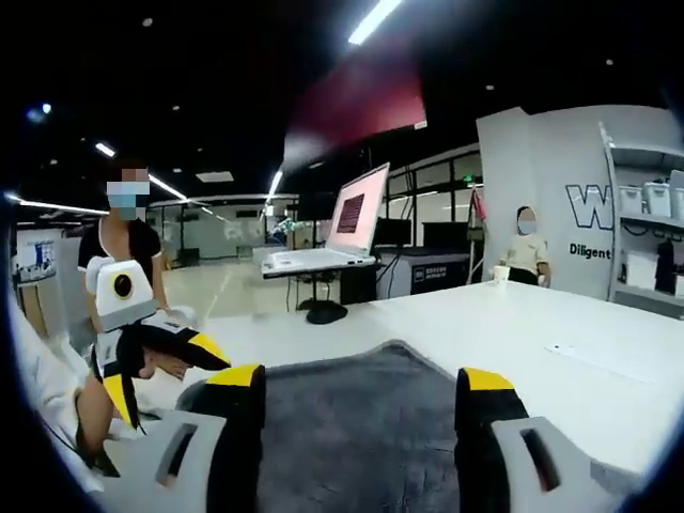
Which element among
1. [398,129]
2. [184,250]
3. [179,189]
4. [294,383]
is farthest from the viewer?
[184,250]

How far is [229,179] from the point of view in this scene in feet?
15.395

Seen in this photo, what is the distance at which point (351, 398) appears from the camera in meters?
0.230

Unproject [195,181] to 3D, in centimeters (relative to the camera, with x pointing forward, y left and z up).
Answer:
(432.8, 402.1, 216.6)

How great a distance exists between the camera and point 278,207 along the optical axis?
6.132 m

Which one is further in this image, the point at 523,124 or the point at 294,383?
the point at 523,124

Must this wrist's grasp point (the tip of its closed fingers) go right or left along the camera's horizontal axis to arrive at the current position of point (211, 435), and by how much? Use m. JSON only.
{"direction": "left", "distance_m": 0.056}

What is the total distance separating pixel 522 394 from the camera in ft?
0.631

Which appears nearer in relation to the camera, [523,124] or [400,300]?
[400,300]

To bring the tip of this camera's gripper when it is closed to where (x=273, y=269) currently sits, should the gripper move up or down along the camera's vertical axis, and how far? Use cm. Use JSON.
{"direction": "up", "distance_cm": 5.0}

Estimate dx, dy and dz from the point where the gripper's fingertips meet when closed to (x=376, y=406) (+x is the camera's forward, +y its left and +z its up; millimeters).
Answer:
(87, -13, -99)

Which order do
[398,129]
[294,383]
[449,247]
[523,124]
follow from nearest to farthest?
[294,383]
[398,129]
[523,124]
[449,247]

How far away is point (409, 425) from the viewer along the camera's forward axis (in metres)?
0.181

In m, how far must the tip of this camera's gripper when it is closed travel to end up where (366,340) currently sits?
0.275

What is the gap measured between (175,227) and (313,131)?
6.583m

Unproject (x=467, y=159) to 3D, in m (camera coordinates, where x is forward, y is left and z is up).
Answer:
(3.184, -1.914, 1.827)

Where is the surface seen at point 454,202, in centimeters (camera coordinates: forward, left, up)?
(359.1, -175.5, 113.7)

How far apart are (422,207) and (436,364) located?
441.4 centimetres

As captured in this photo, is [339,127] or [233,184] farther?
[233,184]

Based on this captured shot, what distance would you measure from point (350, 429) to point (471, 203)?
2.762m

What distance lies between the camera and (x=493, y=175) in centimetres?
216.2

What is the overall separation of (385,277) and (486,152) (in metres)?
2.020

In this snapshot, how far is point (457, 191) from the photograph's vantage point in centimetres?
349.7

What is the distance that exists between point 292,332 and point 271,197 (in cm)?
636.0

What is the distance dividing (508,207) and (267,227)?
5773mm

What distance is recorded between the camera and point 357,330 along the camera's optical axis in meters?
0.438

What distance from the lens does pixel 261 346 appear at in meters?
0.351
